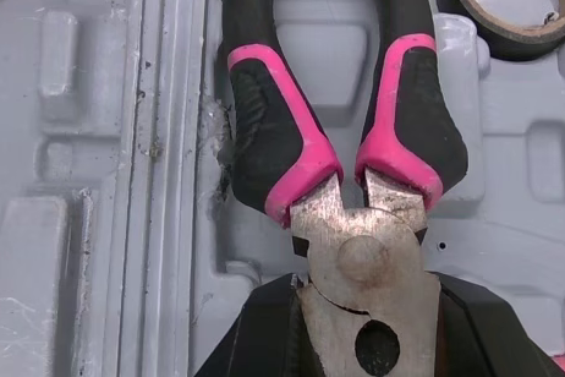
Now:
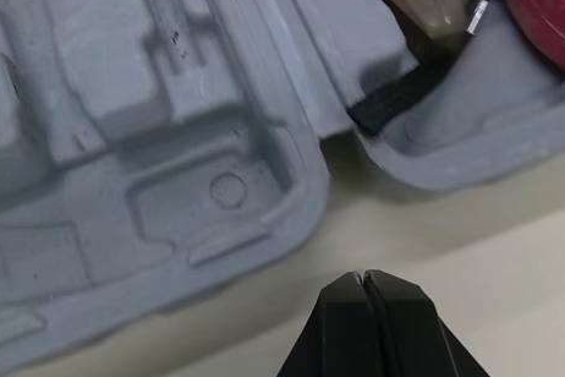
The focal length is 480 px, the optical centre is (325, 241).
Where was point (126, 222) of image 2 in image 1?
out of view
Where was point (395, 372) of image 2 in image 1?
on the gripper
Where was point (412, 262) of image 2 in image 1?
out of view
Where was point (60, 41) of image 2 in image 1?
out of view
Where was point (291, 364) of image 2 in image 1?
on the gripper
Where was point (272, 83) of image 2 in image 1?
out of view
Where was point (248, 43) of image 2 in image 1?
out of view
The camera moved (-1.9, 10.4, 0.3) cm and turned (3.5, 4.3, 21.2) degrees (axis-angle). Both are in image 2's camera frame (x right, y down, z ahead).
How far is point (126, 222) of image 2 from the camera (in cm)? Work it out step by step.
Match in image 1: out of view, so can't triangulate
Depth by eye ≈ 10.4 cm
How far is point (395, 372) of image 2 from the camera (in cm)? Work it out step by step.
Match in image 1: it moves with the camera, so can't triangulate
Depth by eye ≈ 6.5 cm
